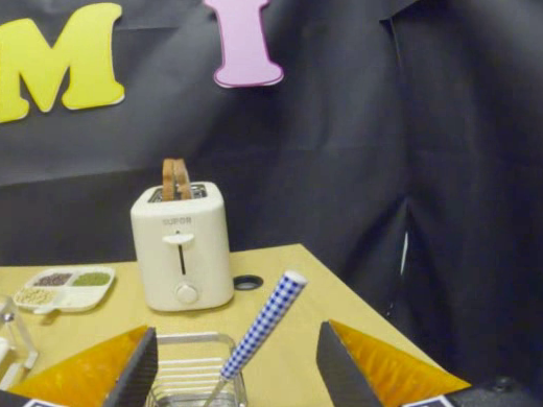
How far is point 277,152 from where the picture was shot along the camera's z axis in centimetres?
77.4

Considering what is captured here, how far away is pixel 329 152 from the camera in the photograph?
0.803 meters

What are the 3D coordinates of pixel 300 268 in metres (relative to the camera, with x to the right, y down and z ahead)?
(0.051, 0.129, 0.572)

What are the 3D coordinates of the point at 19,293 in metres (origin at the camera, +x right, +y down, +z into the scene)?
(-0.418, 0.178, 0.428)

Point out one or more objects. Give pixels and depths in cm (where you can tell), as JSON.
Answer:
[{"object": "small dark ring", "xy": [248, 282]}, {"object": "cream toaster", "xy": [182, 246], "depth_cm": 39.7}]

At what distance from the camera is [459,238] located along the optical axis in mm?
636

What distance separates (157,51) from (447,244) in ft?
2.699

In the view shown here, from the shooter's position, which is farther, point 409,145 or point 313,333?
point 409,145

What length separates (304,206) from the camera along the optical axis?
2.653ft

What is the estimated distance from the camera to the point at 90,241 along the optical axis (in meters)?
0.675

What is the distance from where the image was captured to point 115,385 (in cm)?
8.7

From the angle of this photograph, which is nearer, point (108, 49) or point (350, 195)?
point (108, 49)

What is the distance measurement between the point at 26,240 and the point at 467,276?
38.61 inches

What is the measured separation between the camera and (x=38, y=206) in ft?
2.053

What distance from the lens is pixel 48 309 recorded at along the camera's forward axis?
1.287 feet

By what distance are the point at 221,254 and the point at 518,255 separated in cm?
51.0

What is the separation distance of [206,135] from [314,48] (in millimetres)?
376

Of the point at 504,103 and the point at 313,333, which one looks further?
the point at 504,103
